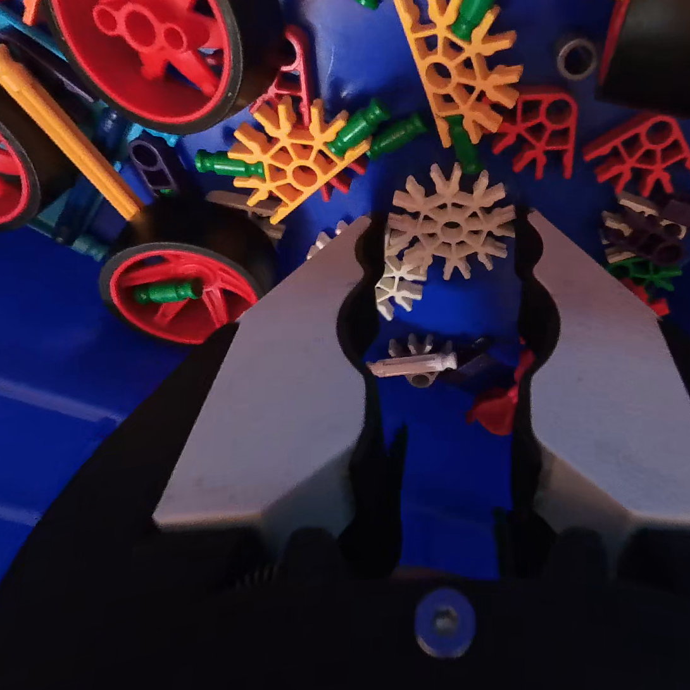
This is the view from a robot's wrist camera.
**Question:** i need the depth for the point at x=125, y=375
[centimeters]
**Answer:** Around 16 cm

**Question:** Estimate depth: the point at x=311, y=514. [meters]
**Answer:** Around 0.07 m

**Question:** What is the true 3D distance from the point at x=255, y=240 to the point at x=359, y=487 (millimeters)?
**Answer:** Around 91 mm

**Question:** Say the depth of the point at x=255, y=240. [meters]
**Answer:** Around 0.15 m

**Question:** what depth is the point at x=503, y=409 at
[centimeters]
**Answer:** Around 19 cm

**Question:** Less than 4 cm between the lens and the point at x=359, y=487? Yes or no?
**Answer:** No

